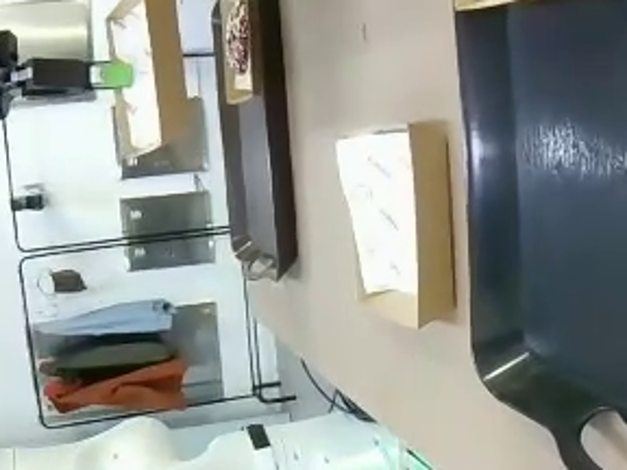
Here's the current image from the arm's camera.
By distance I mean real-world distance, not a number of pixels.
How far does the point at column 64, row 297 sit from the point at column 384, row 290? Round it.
13 ft
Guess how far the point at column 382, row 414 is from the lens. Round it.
2 ft
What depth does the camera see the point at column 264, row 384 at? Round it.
15 ft
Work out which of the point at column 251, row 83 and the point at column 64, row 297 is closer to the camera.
the point at column 251, row 83
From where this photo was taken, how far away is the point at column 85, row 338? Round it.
14 ft
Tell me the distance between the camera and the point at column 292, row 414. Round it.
15 ft
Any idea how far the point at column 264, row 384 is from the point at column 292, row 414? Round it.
1 ft
